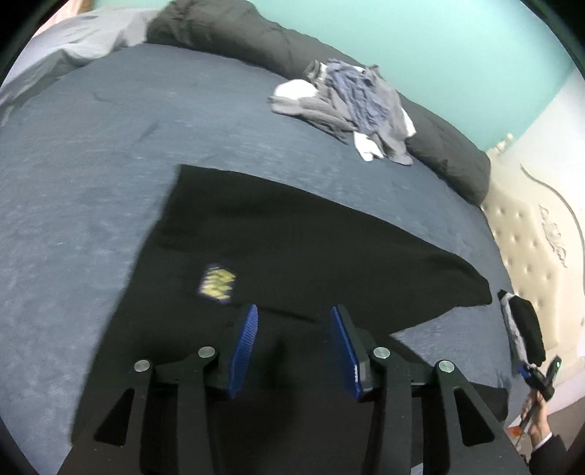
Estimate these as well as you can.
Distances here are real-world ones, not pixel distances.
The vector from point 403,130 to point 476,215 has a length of 26.1 in.
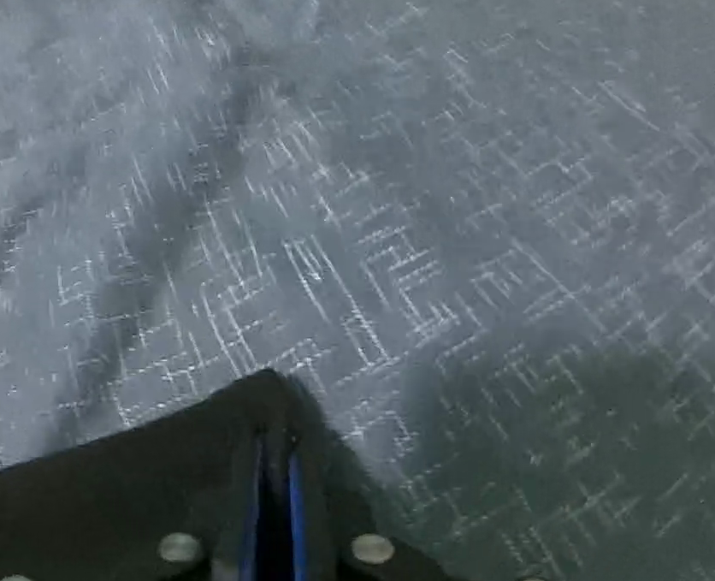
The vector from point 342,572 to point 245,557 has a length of 0.6 in.
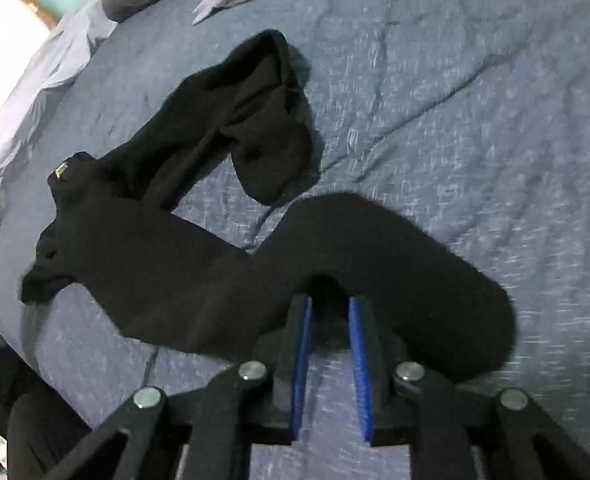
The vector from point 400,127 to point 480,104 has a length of 3.5 in.
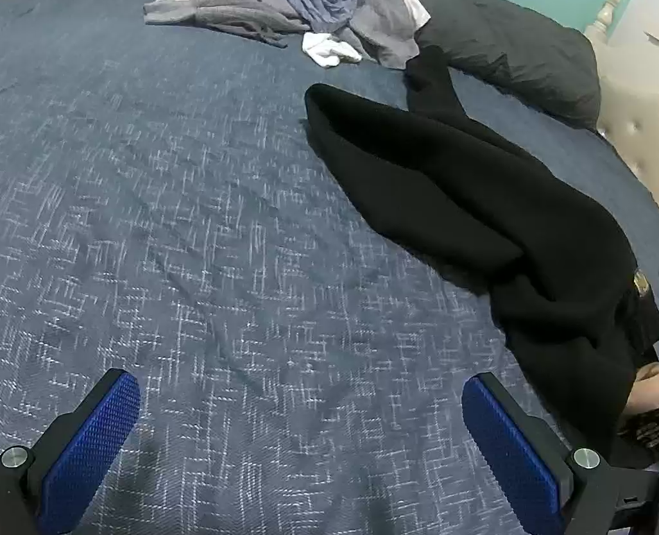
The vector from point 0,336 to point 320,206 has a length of 9.2 in.
